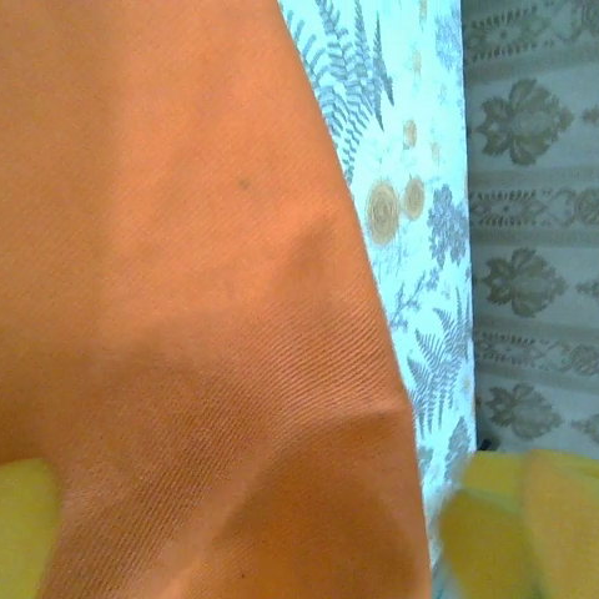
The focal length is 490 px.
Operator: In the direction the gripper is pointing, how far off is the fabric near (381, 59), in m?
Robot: 0.225 meters
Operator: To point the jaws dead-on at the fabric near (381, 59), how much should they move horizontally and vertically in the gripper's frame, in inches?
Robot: 2.1 inches to the right, then 3.0 inches up
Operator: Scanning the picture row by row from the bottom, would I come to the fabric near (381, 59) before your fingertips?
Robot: no
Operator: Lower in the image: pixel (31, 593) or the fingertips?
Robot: pixel (31, 593)
